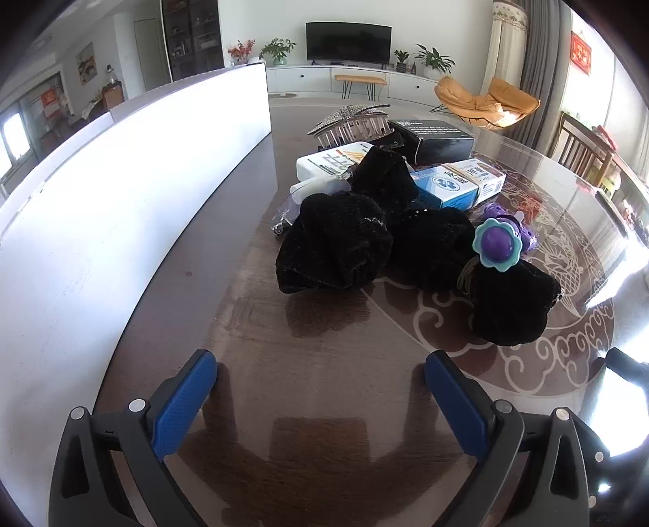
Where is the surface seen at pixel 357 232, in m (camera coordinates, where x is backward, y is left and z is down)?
(-0.105, -0.017, -0.020)

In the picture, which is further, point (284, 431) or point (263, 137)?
point (263, 137)

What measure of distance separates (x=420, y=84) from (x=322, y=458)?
113.13 inches

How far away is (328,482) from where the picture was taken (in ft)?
0.262

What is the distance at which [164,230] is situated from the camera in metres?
0.150

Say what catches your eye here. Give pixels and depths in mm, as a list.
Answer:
- long white bin wall (142, 182): 117 mm
- black box (438, 135): 207 mm
- white box (328, 161): 189 mm

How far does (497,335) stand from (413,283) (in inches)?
2.30

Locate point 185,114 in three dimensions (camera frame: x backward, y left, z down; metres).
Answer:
(-0.132, 0.095, -0.119)

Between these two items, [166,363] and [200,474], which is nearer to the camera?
[200,474]

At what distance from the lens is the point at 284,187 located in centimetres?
19.9

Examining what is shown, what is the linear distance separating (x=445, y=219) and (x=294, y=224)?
0.277 ft

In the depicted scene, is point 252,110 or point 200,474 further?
point 252,110

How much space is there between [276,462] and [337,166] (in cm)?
20.1

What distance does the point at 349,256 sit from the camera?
0.342ft

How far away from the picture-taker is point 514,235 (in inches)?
3.45

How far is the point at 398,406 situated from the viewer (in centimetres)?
9.9

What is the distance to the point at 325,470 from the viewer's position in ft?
0.273

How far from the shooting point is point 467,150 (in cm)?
23.0
